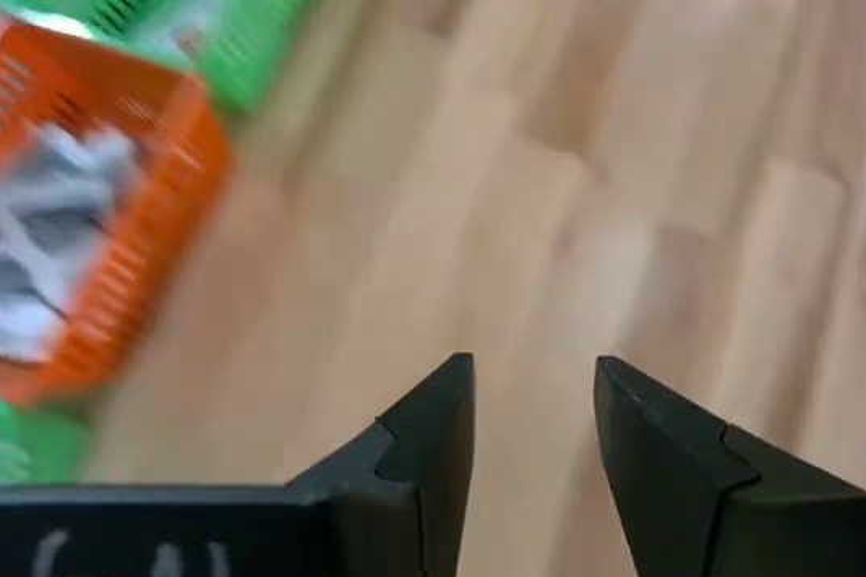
- What lateral correction lines the TCP up with the orange basket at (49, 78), in m?
- Estimate: 0.231 m to the left.
- Say whether I should move up or down, in my camera's view, to point at the orange basket.
- Up, toward the orange basket.
- Is the gripper going to be short of the orange basket even after moving 0.3 m in the direction it points?
- No
